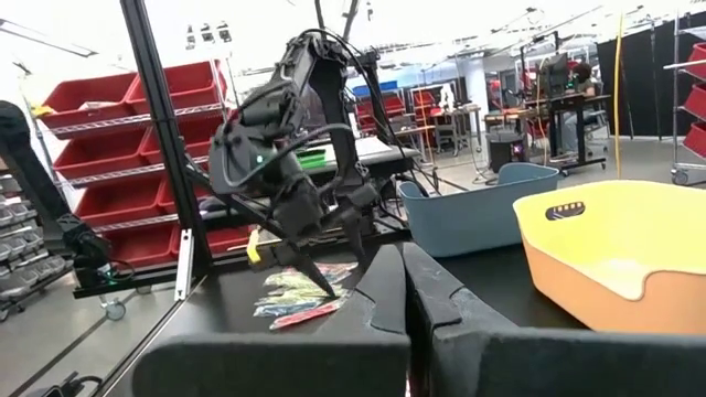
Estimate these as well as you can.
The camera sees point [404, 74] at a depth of 557.4 centimeters.
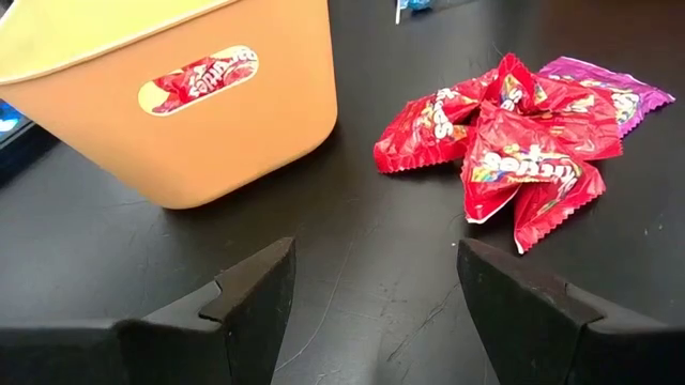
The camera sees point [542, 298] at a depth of 6.7 centimeters.
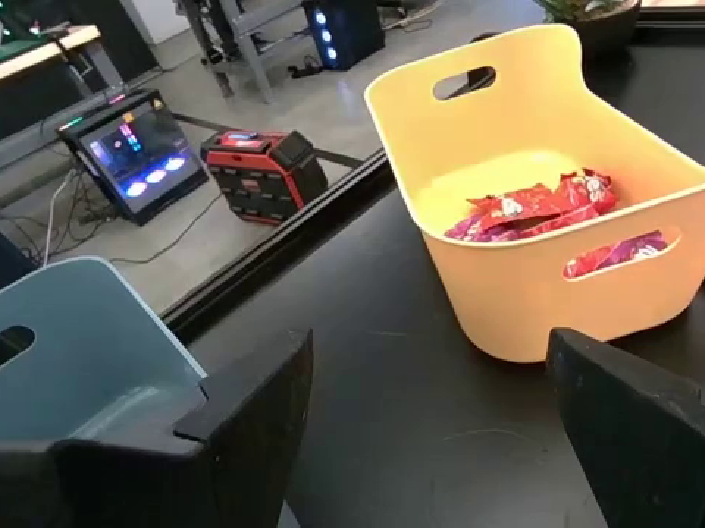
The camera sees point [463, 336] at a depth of 33.4 centimeters.
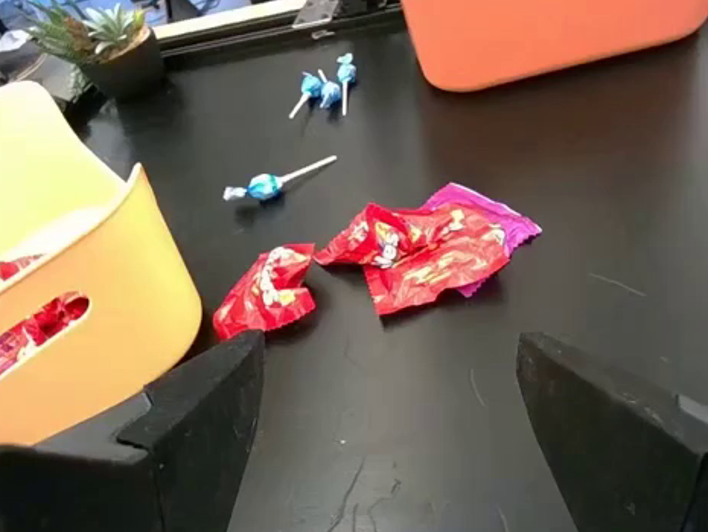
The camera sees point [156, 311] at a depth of 27.0 centimeters.
